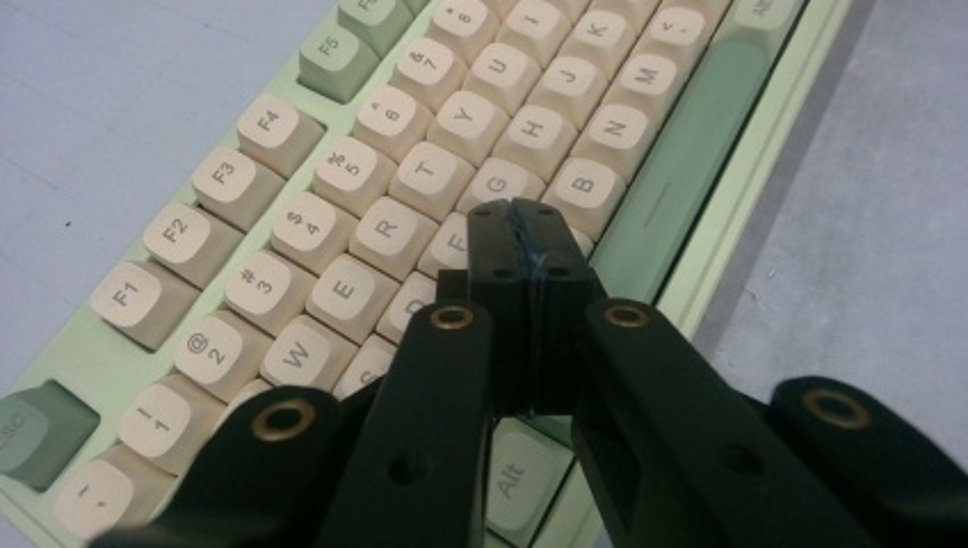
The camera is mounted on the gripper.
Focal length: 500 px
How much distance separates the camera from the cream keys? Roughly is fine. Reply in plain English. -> The estimated depth of the cream keys from the camera is 12 centimetres.
